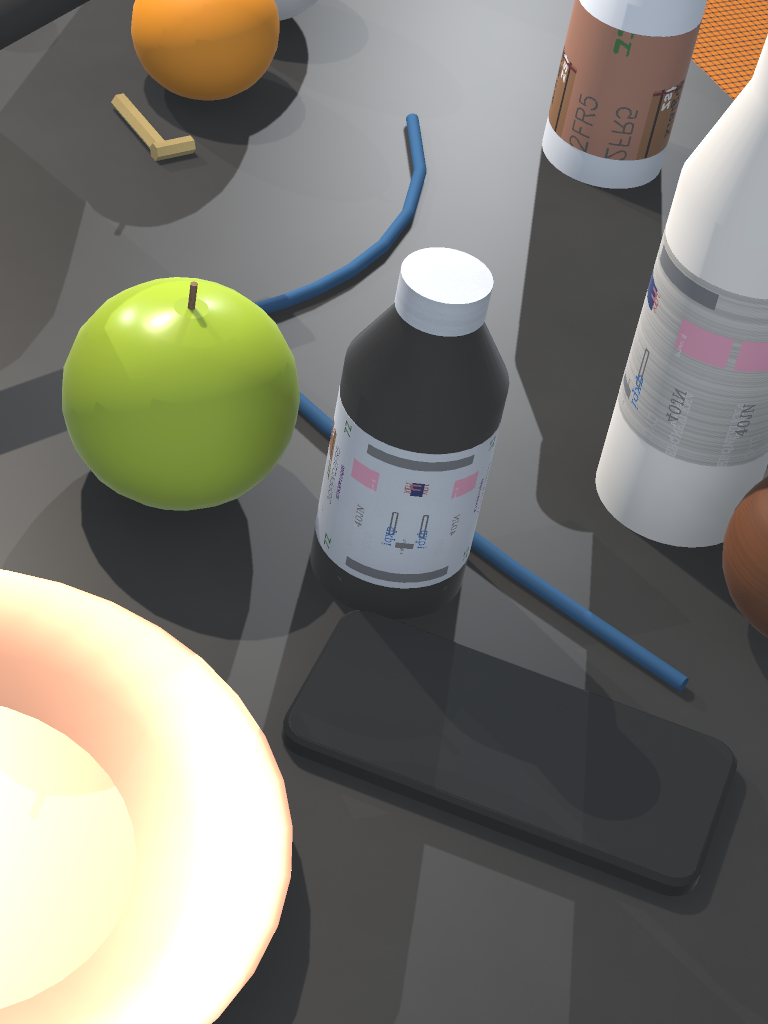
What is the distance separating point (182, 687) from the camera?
74.2 cm

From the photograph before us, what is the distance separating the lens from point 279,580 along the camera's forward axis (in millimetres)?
808

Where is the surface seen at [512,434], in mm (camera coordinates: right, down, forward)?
(49, -30, 887)

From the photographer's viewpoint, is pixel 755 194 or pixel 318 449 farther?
pixel 318 449

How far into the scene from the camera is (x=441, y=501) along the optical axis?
76.8cm

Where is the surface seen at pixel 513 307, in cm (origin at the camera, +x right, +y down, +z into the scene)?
(5.3, -8.4, 94.7)

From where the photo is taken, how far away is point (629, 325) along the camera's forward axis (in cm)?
95.0

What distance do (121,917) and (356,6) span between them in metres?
0.56

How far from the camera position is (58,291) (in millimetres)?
910

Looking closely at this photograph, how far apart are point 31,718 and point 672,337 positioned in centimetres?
25.5

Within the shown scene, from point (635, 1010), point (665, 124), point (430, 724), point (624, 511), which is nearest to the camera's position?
point (635, 1010)

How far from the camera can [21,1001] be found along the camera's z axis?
659 mm

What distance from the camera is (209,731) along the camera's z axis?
28.78 inches

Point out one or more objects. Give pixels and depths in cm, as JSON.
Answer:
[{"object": "hex key", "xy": [150, 133], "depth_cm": 98.9}]

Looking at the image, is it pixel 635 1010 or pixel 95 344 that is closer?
pixel 635 1010

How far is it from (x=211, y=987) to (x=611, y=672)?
207mm

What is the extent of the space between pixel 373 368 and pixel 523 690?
12.1 centimetres

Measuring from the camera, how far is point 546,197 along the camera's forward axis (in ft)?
3.32
